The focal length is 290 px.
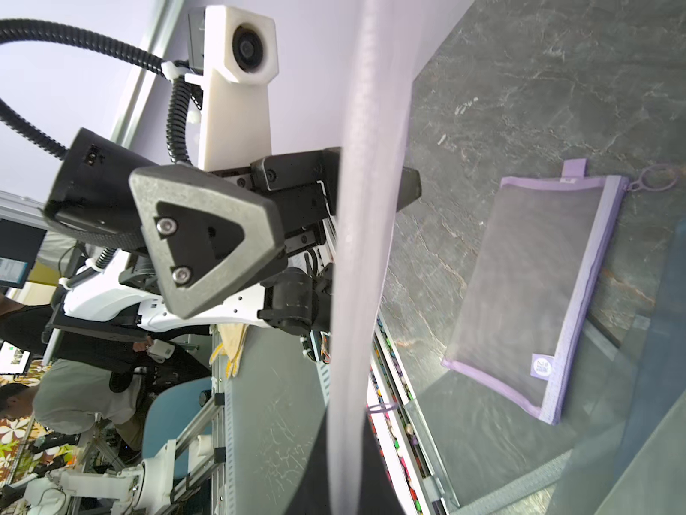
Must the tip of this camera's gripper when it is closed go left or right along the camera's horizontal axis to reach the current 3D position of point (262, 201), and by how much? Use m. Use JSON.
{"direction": "left", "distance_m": 0.028}

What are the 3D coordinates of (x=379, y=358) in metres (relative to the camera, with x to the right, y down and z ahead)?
(0.055, 0.141, 0.439)

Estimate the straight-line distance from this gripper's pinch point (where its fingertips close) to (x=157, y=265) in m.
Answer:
0.094

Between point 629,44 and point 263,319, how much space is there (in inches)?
20.44

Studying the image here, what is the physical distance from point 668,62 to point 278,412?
705 millimetres

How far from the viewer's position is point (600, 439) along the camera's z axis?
24.4 centimetres

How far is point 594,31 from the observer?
1.069 ft

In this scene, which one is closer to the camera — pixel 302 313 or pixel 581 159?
pixel 581 159

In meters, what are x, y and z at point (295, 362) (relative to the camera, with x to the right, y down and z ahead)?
(-0.095, 0.195, 0.581)

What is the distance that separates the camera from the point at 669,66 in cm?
27.0

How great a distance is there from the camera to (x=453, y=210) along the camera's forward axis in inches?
15.82

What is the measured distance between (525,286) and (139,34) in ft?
2.066

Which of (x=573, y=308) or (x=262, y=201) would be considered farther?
(x=573, y=308)

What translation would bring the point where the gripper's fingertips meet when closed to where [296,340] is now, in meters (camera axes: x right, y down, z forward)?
(-0.096, 0.109, 0.500)

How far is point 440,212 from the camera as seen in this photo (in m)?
0.418

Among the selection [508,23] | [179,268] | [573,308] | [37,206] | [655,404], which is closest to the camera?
[179,268]

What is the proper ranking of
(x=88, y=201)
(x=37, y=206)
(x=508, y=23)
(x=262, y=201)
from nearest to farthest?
(x=262, y=201)
(x=88, y=201)
(x=508, y=23)
(x=37, y=206)

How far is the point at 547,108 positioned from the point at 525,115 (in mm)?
24

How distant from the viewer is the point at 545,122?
1.115ft

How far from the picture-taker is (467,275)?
1.195 ft

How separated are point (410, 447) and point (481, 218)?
0.935 feet

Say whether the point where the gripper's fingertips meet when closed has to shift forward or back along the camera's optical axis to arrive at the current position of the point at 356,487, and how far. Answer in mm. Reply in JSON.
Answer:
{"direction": "back", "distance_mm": 31}

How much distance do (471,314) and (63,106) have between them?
2.263 ft

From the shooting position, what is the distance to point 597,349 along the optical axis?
0.259 metres

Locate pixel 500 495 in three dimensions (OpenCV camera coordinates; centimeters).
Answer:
(15.3, 21.6, 28.6)

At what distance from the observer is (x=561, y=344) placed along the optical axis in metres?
0.277

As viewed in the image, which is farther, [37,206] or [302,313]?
[37,206]
